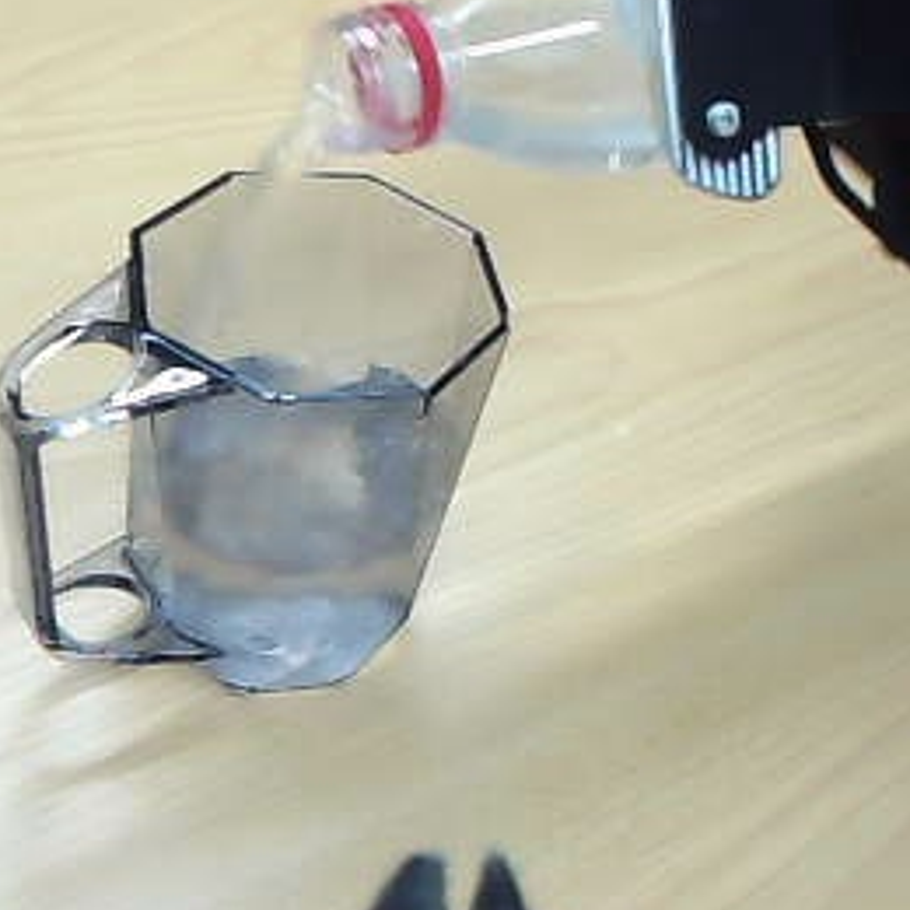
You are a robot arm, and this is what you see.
Where along the depth axis is the mug, counting from the camera? Reply in plain English.
Answer: Estimated at 14.7 inches.
I'm curious how wide the mug is. Reply in plain English.
Answer: Maybe 3.7 inches.
What depth would a depth sensor at the camera report for the bottle? Reply in plain English.
Answer: The camera is 13.4 inches from the bottle.
I need the actual distance from the bottle @ (530,54) to the mug @ (313,323), not the on-screen one. Reply in plain English.
Answer: Approximately 3.4 inches.
